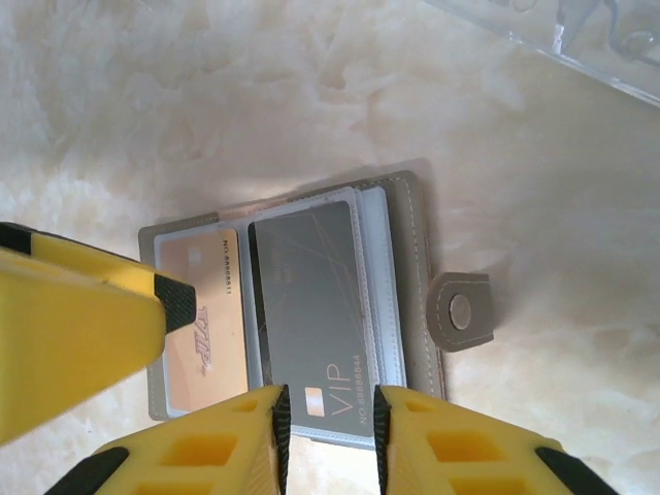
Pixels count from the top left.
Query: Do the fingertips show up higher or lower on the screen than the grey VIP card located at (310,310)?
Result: In the picture, the fingertips appear lower than the grey VIP card located at (310,310).
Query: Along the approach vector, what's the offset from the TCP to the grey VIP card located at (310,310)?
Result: The grey VIP card located at (310,310): 6.7 cm.
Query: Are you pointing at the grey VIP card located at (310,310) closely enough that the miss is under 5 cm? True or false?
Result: True.
